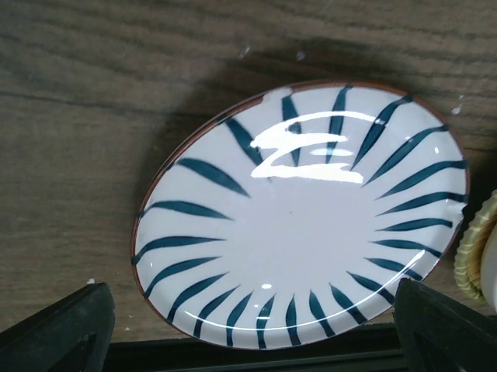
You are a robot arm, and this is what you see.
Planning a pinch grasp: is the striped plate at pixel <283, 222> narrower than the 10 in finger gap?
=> yes
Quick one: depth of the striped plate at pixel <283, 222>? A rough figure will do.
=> 18 cm
